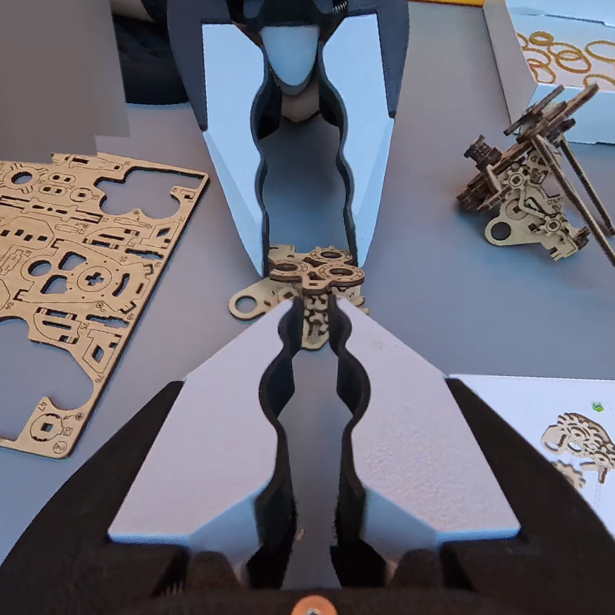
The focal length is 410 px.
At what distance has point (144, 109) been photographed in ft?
0.92

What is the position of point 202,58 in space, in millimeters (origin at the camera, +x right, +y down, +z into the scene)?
(-43, -101, 179)

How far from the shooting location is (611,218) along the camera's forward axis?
0.797 ft

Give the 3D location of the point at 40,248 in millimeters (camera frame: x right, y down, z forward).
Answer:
(-131, -27, 210)

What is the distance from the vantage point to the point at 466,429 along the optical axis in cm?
7.9

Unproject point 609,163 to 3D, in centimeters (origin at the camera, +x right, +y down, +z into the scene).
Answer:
(20.0, -9.3, 27.2)

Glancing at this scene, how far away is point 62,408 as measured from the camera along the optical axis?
0.548 feet

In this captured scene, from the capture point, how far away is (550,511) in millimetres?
63

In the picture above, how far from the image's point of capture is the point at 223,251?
0.711 ft

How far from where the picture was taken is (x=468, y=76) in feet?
1.06

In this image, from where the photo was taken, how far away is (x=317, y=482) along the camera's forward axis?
154mm

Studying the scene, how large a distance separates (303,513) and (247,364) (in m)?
0.08

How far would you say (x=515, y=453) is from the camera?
0.07 m

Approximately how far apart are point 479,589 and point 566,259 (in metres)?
0.22
